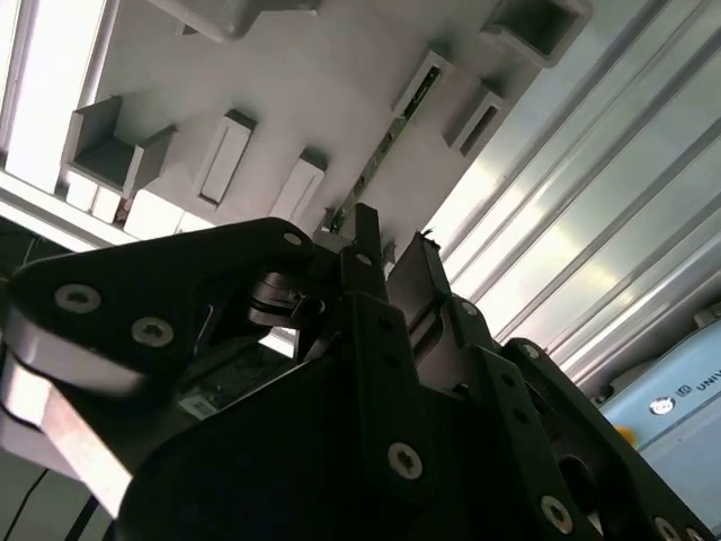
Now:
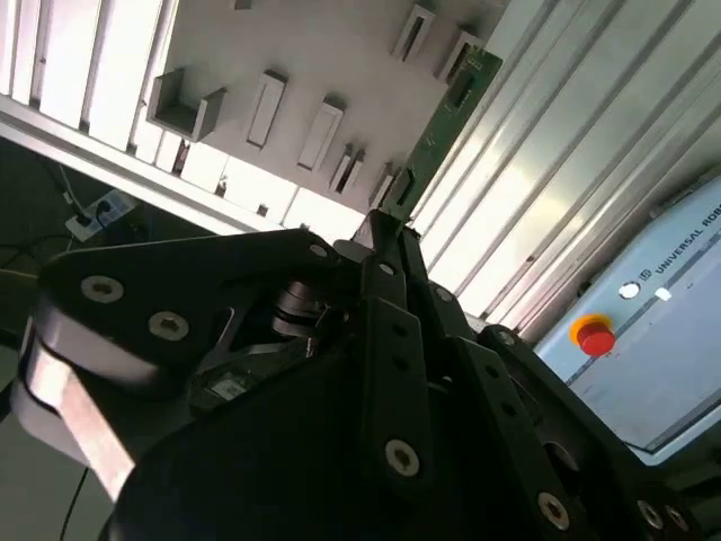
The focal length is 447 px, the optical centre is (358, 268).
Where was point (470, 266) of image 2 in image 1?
hidden
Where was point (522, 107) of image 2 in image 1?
[551, 181]
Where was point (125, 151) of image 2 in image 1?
[53, 193]
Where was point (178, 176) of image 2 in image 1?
[121, 228]
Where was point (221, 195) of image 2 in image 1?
hidden
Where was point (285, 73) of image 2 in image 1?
[253, 116]
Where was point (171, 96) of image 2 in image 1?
[100, 133]
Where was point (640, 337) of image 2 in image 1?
[665, 453]
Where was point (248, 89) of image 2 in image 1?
[205, 131]
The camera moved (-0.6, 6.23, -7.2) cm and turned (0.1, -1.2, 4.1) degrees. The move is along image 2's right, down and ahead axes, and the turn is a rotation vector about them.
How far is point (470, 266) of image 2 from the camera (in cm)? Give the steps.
Same point in image 1: hidden, so can't triangulate
Depth: about 41.6 cm
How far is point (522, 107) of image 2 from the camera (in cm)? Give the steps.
Same point in image 1: (551, 181)
Lens distortion: small
Corrected for the turn = (551, 181) rotated by (-0.1, 1.2, -4.1) degrees = (555, 167)
Disparity in y = 167 - 107 = 60 px
Pixels from centre = 167 - 268 = -101 px
Depth = (focal length * move down - pixels from centre * move ahead) / disparity = (447 * 6.23 - (-101) * (-7.2)) / 60 = (2784.81 - 727.2) / 60 = 2057.61 / 60 = 34.3 cm
